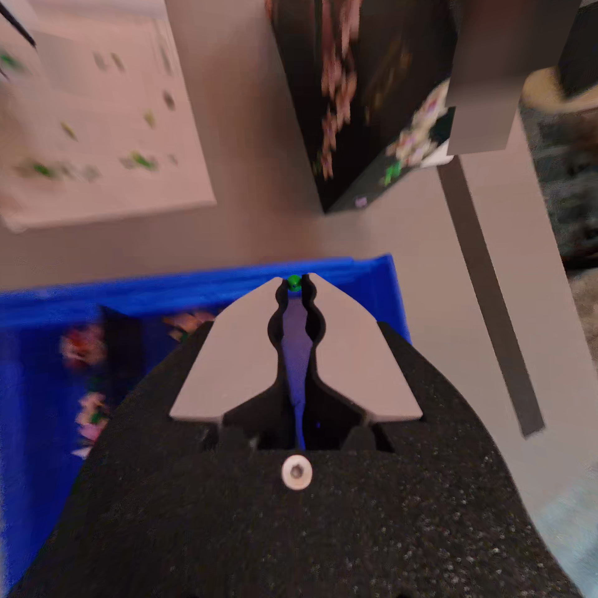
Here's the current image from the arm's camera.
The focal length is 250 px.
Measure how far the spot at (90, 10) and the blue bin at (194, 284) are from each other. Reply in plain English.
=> 31 cm or so.
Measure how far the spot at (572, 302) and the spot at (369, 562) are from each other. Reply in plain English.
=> 57 cm or so.
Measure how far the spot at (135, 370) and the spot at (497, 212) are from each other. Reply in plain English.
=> 51 cm or so.
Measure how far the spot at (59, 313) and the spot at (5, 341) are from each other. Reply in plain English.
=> 4 cm or so.
